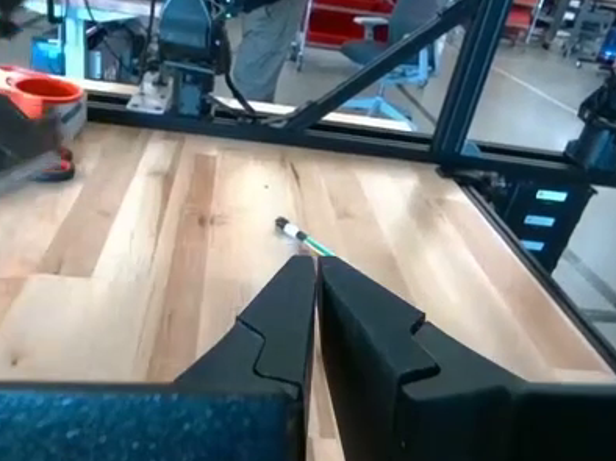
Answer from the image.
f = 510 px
<question>In the tool frame, what's the up-or-down component of the offset to the black strip at (607, 350) from the tool axis? I need it in meters. Count down as positive.</question>
<answer>0.204</answer>
<question>distance camera the black strip at (607, 350)
I need it in meters.</question>
<answer>0.405</answer>
<question>left or right of the jaws: the black strip at (607, 350)</question>
<answer>right</answer>
